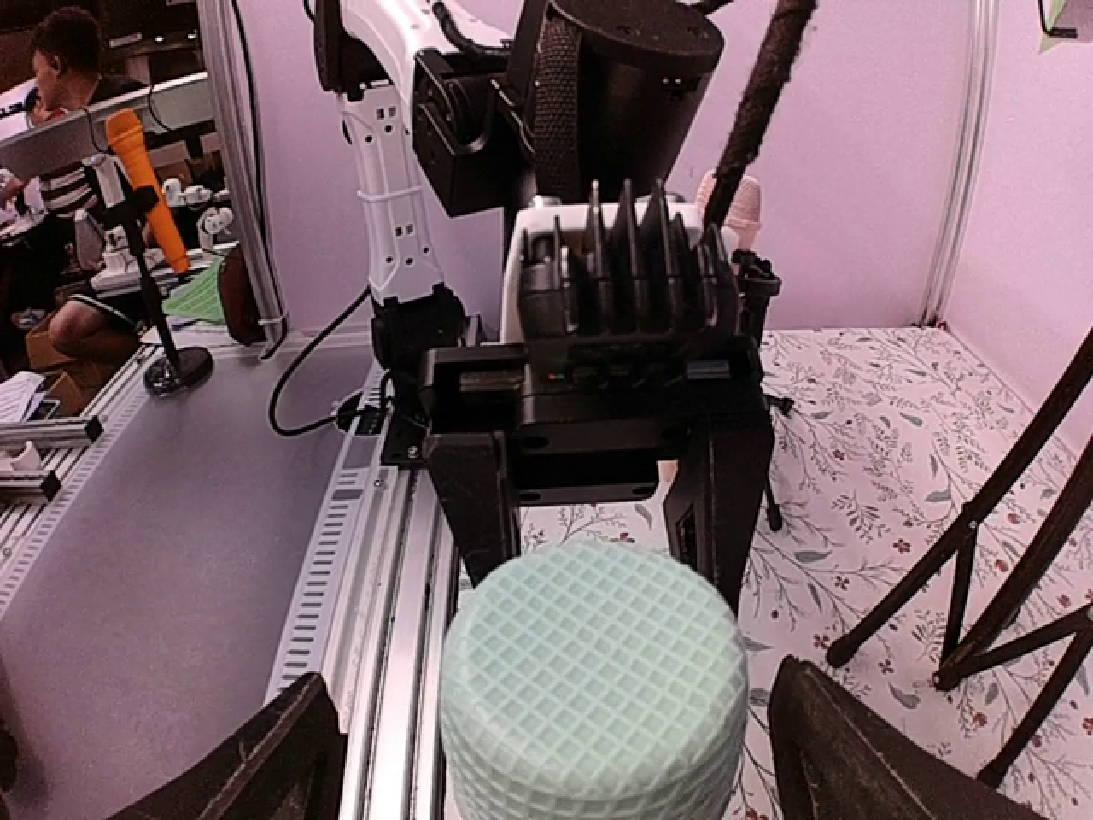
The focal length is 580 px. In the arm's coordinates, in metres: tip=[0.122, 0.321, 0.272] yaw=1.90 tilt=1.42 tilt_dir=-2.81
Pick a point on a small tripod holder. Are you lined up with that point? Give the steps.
Small tripod holder: at (965, 656)
Spot straight below the gripper: (556, 704)
Offset right in the image ≈ 0.267 m
Offset up in the image ≈ 0.101 m
Image right, in the arm's axes = (cos(yaw), sin(yaw)) = (cos(1.90), sin(1.90)) = (-0.323, 0.946)
Image up, in the arm's axes = (-sin(yaw), cos(yaw)) = (-0.946, -0.323)
Move = offset right × image right + offset up × image up = 0.267 × (-0.323, 0.946) + 0.101 × (-0.946, -0.323) = (-0.182, 0.220) m
New position = tip + move = (0.122, 0.321) + (-0.182, 0.220) = (-0.060, 0.541) m
Distance to move = √((-0.182)² + 0.220²) = 0.286 m
Lined up (within 0.02 m)? 0.286 ≥ 0.02, so no
